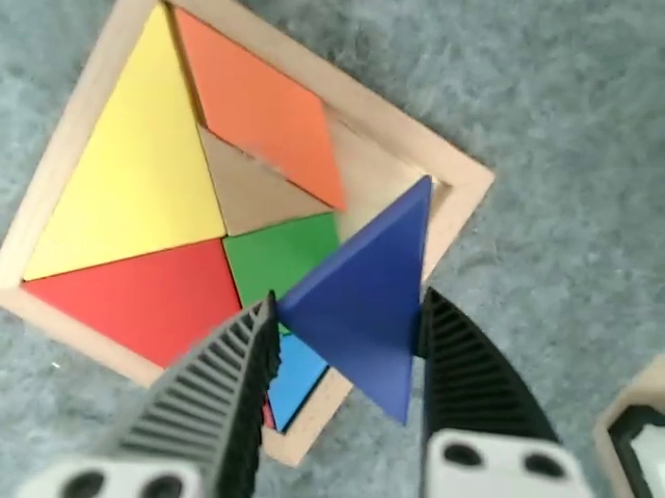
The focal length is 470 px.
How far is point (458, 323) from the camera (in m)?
0.111
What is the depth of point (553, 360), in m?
0.155
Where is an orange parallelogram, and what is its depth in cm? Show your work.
Pixel: (265, 104)
Edge pixels: (236, 144), (281, 73)
Span in pixels = sqrt((281 - 236)**2 + (144 - 73)**2) = 84 px
Actual span ~ 2.2 cm
Distance from the camera = focal length * actual span / span in pixels = 470 * 2.2 / 84 = 12.3 cm
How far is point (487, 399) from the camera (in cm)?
8.9
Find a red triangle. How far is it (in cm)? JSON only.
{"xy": [140, 303], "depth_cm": 14.7}
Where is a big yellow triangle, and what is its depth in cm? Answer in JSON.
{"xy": [136, 176], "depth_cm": 13.4}
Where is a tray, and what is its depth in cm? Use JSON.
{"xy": [459, 174], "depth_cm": 13.5}
